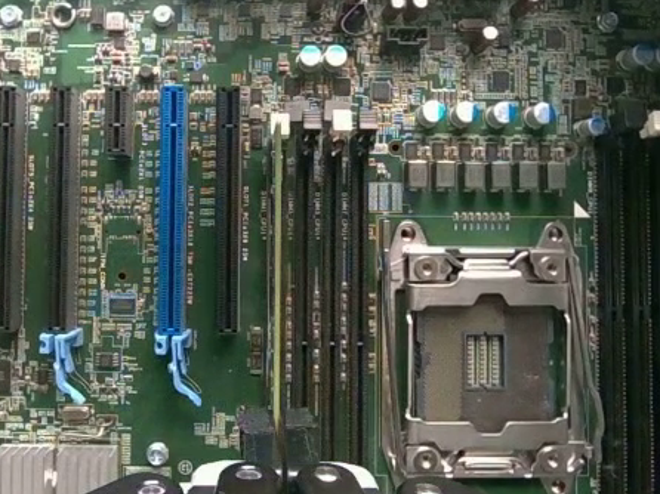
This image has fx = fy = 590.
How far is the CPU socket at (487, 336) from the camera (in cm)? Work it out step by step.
True span: about 8.5 cm
Opposite edges: (486, 476), (489, 247)
Span in the image = sqrt((489 - 486)^2 + (476 - 247)^2) = 229 px
Depth = focal length * true span / span in the image = 590 * 8.5 / 229 = 21.9 cm
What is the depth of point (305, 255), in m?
0.220
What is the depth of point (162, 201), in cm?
21.6
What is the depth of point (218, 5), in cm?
22.6
